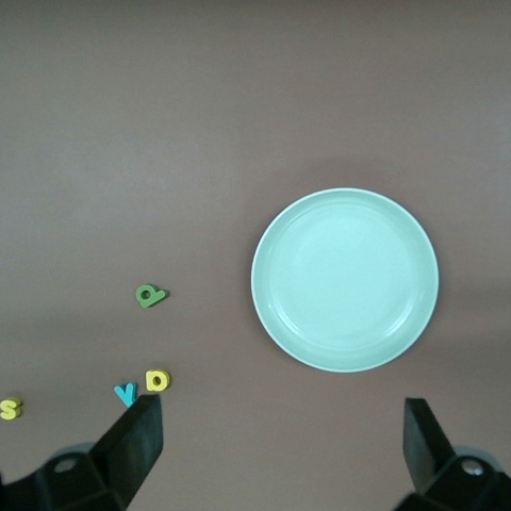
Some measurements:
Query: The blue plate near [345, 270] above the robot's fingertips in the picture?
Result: yes
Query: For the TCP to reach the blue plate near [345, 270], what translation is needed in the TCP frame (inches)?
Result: right: 1.9, up: 0.4, forward: 11.5
